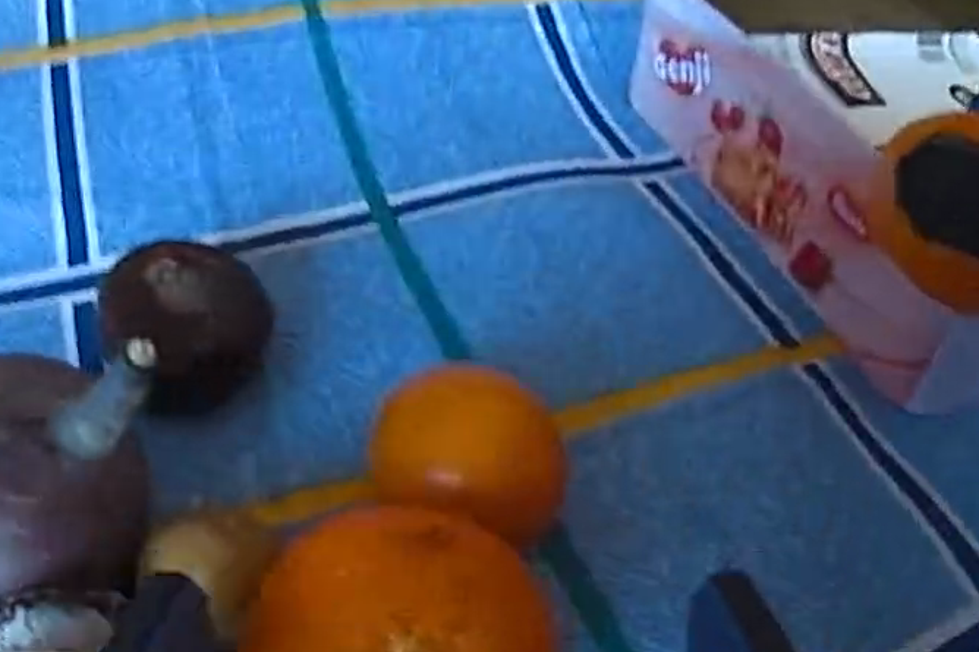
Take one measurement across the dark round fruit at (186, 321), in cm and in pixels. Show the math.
Actual size ≈ 3.8 cm
Edges: (136, 248), (237, 396)
Size in pixels = √((237 - 136)² + (396 - 248)²) = 179 px
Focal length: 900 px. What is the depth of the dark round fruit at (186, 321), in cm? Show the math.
Distance from the camera = focal length × actual size / size in pixels = 900 × 3.8 / 179 = 19.1 cm
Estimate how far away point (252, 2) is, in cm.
25.6
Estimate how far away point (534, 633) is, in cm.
11.9
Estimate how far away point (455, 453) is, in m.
0.144
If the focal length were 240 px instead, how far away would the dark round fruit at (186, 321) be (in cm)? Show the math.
Distance from the camera = focal length × actual size / size in pixels = 240 × 3.8 / 179 = 5.1 cm
